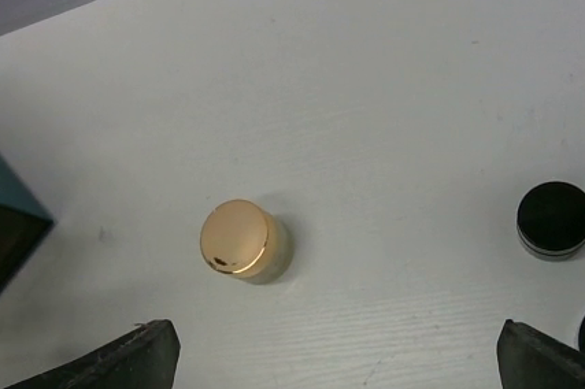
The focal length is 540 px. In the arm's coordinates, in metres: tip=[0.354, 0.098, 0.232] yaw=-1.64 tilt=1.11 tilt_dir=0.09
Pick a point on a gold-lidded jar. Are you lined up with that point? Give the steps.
Gold-lidded jar: at (245, 241)
Where the gripper would land if lowered straight down: (448, 361)
Error right in the picture ≈ -0.129 m
Error up in the picture ≈ 0.084 m
Picture right, in the arm's axes = (cos(yaw), sin(yaw)) = (cos(-1.64), sin(-1.64)) = (-0.069, -0.998)
Picture up, in the arm's axes = (-sin(yaw), cos(yaw)) = (0.998, -0.069)
Move = error right × picture right + error up × picture up = -0.129 × (-0.069, -0.998) + 0.084 × (0.998, -0.069) = (0.093, 0.123) m
New position = tip + move = (0.354, 0.098) + (0.093, 0.123) = (0.447, 0.221) m
Distance to move = √(0.093² + 0.123²) = 0.154 m
Lined up (within 0.02 m)? 0.154 ≥ 0.02, so no
